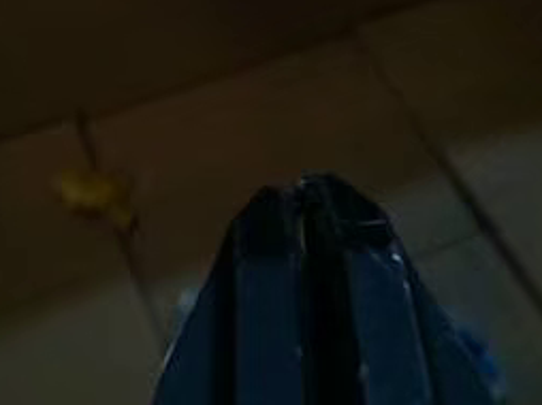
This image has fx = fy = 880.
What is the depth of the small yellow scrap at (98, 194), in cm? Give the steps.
Physical size ≈ 3.8 cm
Edges: (54, 177), (133, 209)
Size in pixels = √((133 − 54)² + (209 − 177)²) = 85 px
Depth = focal length × physical size / size in pixels = 880 × 3.8 / 85 = 39.3 cm
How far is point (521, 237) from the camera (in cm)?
39.5
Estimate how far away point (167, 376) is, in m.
0.077
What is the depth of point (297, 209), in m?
0.090
